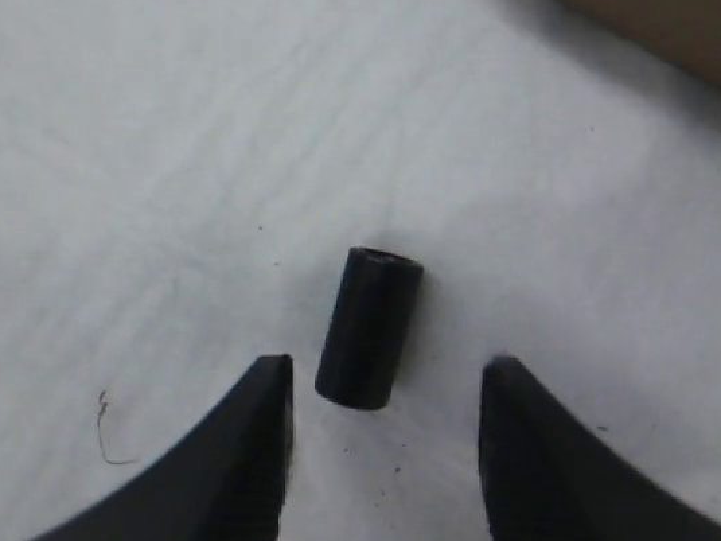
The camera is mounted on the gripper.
The sleeve @ <371, 327> is how far from the camera? Answer in a sentence. I'd estimate 15.0 cm.
Is the gap between the camera and the spot at <256, 403> smaller than 20 cm? (Y/N) Y
Give me the range from the camera to the spot at <334, 335>. Answer in a sentence. The camera is 15.3 cm from the spot at <334, 335>.
Depth of the spot at <552, 269> from the viewer? Answer in a sentence. Its depth is about 16.4 cm.
What is the true 3D distance from the sleeve @ <371, 327> to the spot at <552, 269>? Tell me briefly. Best guess: 5.0 cm.
From the camera, how far is the spot at <184, 314>? Tell me briefly. Around 17.4 cm.
Tell me the distance between the camera and the spot at <503, 61>. Tell me briefly. Around 15.9 cm.
